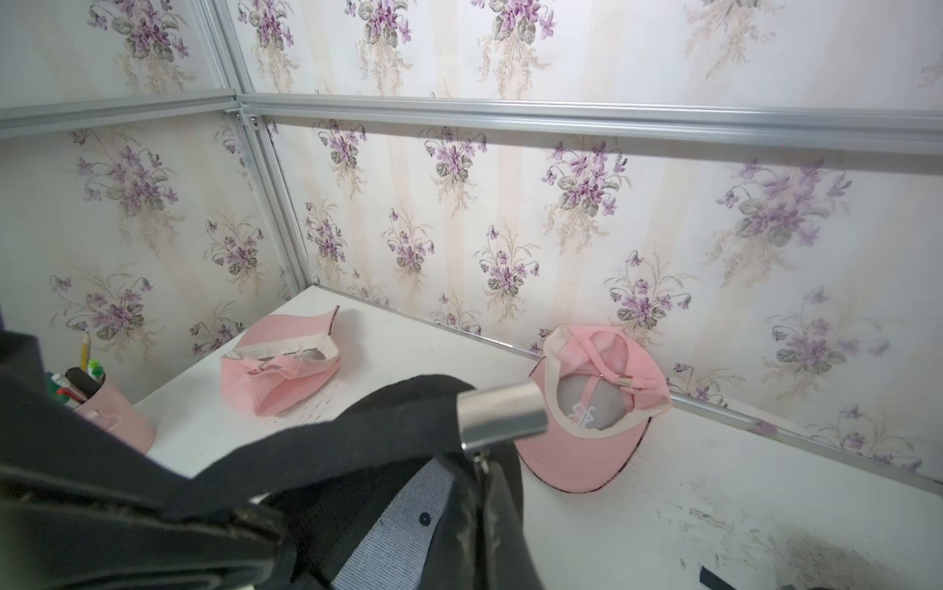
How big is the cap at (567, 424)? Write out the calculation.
Actual size ≈ 26.1 cm
Edge pixels: (532, 471), (633, 340)
Apparent size = √((633 - 532)² + (471 - 340)²) = 165 px
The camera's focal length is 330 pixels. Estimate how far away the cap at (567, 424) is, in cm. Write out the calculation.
Distance = focal length · actual size / apparent size = 330 · 26.1 / 165 = 52.2 cm
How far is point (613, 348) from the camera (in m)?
0.562
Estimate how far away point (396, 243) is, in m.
0.690
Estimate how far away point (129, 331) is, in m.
0.579
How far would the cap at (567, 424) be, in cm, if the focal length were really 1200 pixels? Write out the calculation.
Distance = focal length · actual size / apparent size = 1200 · 26.1 / 165 = 189.8 cm
